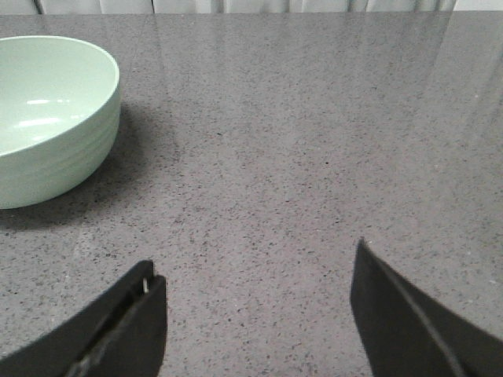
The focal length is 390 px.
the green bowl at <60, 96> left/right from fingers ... Left by 20.9 centimeters.
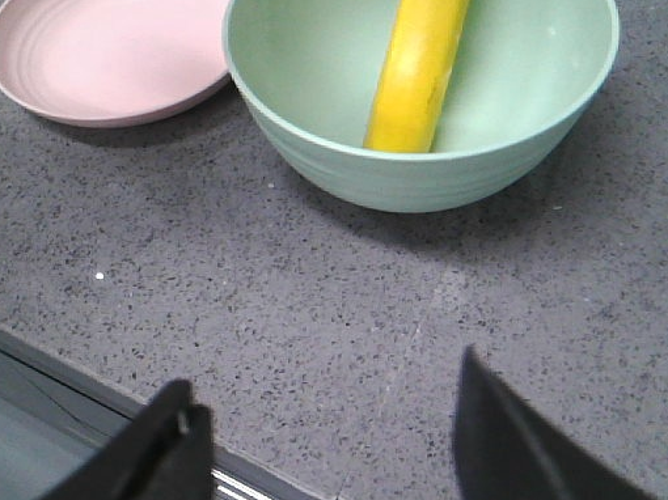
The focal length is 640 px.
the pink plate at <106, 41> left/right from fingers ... Left by 16.2 centimeters.
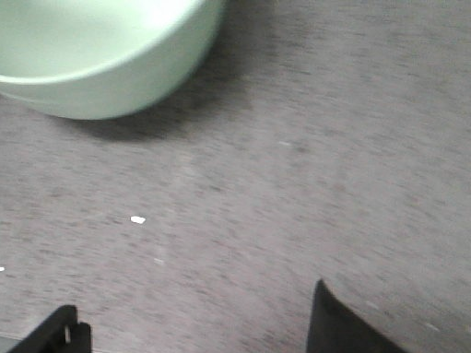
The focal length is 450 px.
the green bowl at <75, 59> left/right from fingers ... Left by 9.2 centimeters.
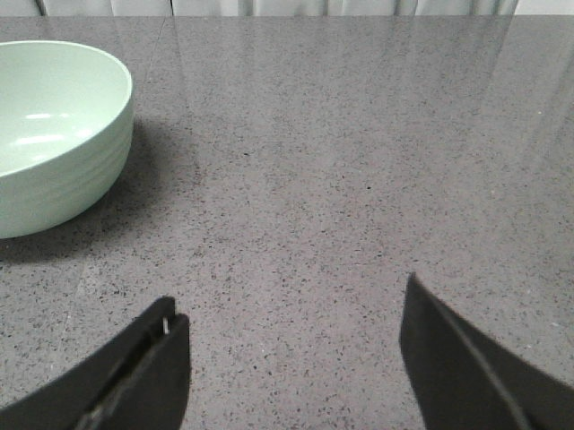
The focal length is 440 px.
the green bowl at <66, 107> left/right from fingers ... Left by 21.0 centimeters.
